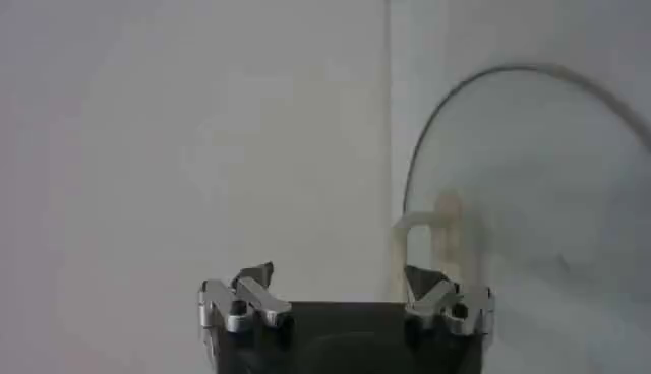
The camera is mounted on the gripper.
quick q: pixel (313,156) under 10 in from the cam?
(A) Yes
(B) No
B
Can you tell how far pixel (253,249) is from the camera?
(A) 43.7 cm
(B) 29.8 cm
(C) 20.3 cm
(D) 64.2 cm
A
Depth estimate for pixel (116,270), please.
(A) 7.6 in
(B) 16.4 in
B
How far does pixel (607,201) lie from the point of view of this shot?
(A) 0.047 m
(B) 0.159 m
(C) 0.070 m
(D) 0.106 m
B
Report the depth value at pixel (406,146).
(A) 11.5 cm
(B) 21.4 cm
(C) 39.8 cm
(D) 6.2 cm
C
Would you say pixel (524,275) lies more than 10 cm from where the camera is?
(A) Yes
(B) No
A
